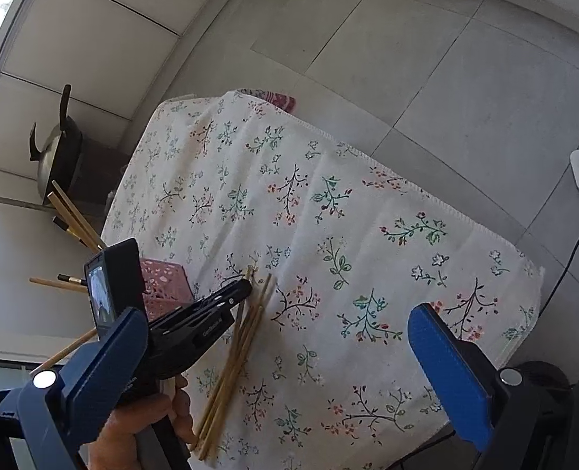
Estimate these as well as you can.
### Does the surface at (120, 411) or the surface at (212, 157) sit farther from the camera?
the surface at (212, 157)

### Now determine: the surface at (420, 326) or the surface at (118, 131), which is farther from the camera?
the surface at (118, 131)

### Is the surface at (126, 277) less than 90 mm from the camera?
no

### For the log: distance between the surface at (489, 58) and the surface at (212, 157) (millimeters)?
about 508 mm

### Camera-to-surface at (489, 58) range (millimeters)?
about 436 mm

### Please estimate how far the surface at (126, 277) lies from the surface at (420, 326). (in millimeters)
about 192 mm

